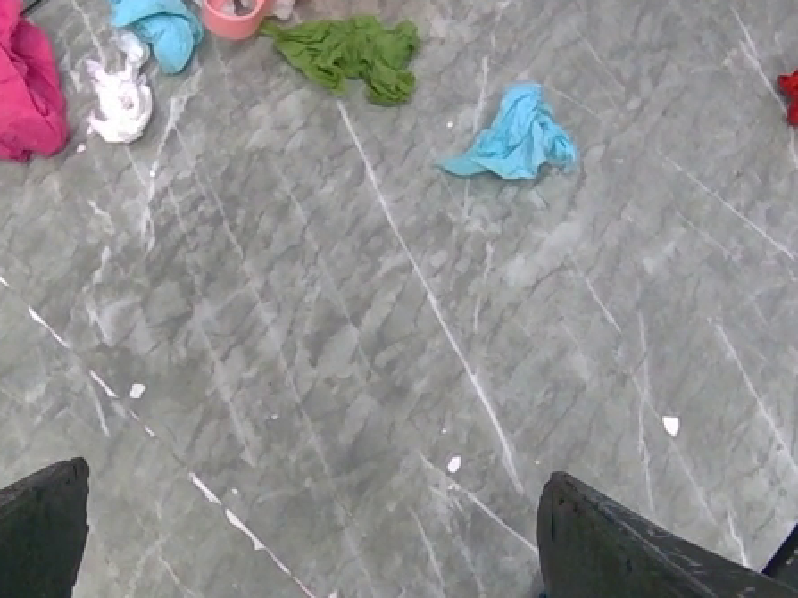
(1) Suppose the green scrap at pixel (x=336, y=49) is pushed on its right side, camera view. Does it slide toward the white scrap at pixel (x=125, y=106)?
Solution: Yes
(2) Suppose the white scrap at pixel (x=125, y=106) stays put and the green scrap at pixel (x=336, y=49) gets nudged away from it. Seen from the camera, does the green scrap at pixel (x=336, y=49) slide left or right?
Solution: Right
